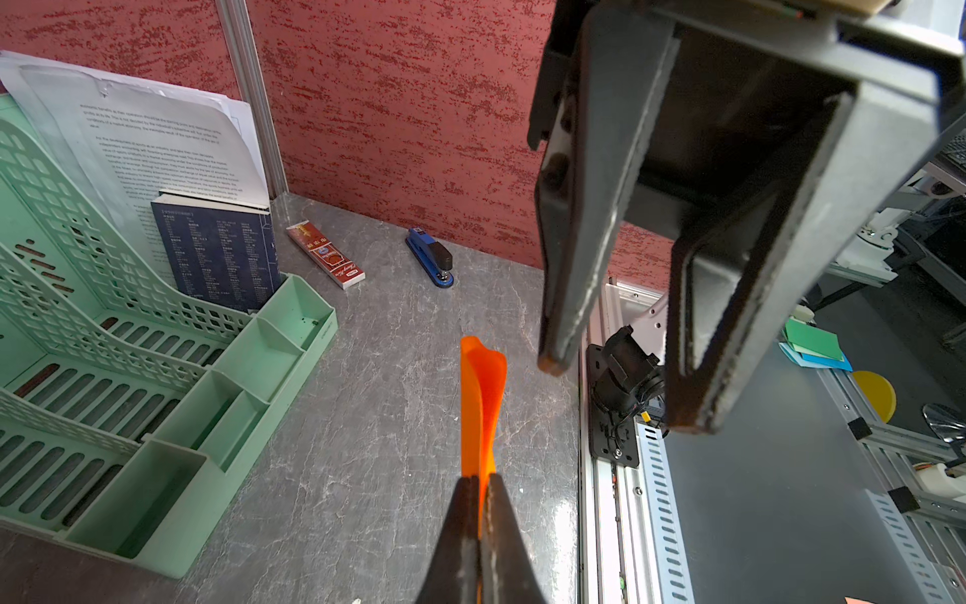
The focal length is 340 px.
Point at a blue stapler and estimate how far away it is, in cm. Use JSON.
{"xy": [434, 256], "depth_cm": 67.0}
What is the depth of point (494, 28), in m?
0.540
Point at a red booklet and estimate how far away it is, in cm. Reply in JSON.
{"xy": [313, 242], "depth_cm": 67.7}
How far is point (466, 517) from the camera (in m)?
0.077
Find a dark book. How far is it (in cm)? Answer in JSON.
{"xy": [216, 235], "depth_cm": 44.3}
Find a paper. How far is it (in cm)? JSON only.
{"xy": [146, 143], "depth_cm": 40.1}
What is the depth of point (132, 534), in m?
0.339
